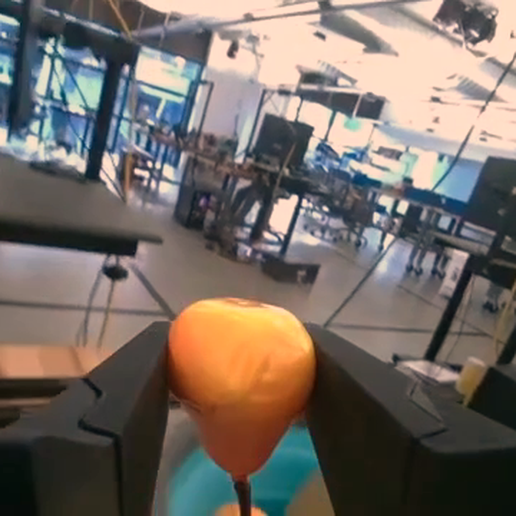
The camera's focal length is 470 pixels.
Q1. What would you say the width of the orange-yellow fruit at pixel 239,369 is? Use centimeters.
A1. Best guess: 2.8 cm.

